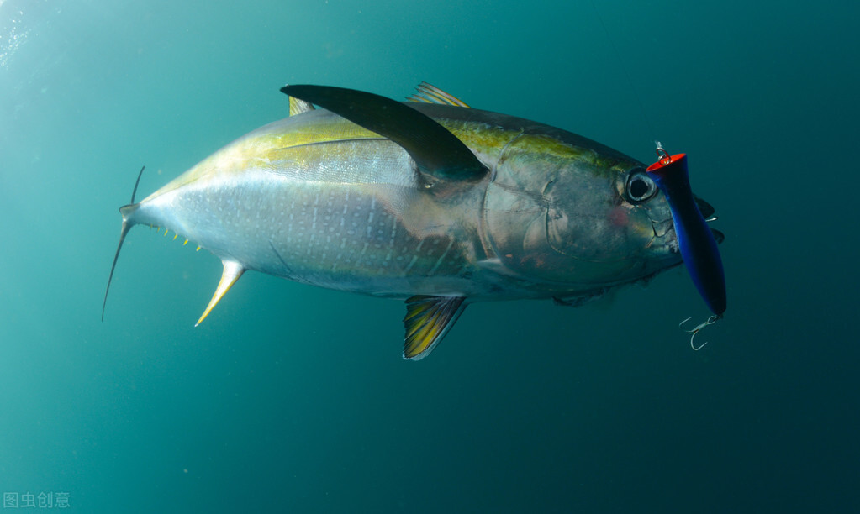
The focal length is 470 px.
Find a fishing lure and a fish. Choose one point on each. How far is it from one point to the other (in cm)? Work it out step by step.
Fishing lure: at (690, 234), depth ≈ 43.0 cm
Fish: at (416, 207), depth ≈ 55.1 cm
Offset in the image plane ≈ 25.9 cm
Depth offset = 55.1 - 43.0 = 12.1 cm
Straight-line distance = sqrt(offset in the image plane^2 + depth offset^2) = sqrt(25.9^2 + 12.1^2) = 28.6 cm
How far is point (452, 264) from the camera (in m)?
0.547
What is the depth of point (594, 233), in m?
0.481
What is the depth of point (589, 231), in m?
0.481
